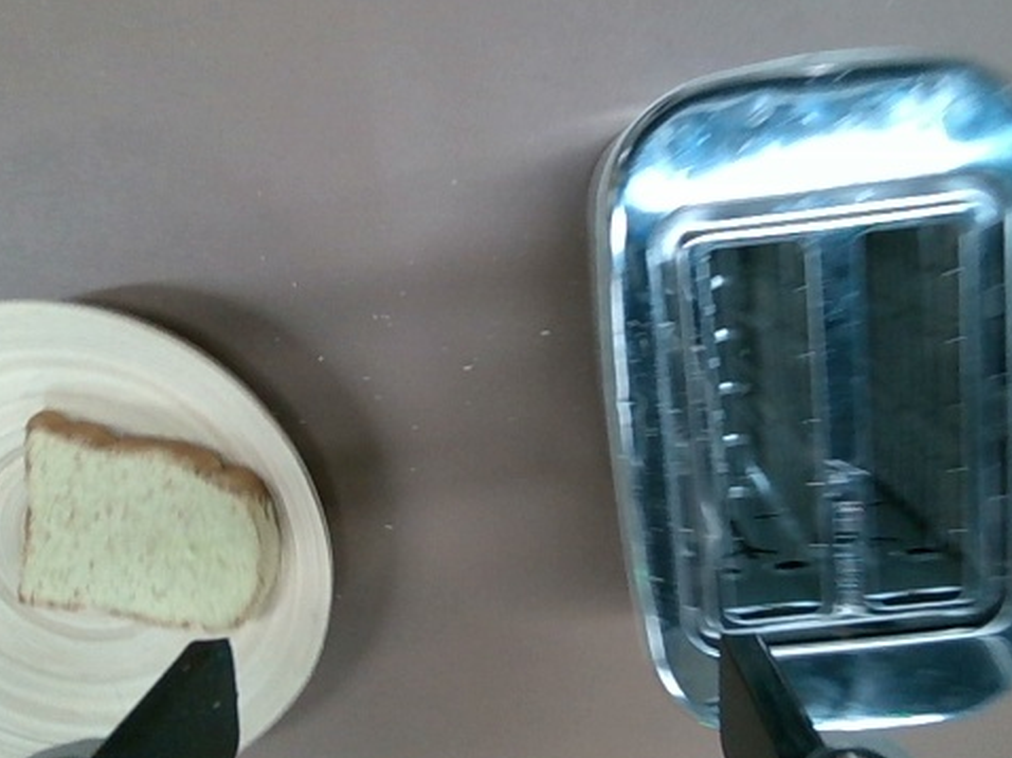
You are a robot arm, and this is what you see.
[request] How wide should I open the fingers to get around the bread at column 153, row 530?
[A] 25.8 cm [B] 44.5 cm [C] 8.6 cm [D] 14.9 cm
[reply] D
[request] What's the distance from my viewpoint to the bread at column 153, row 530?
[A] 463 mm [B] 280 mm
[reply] A
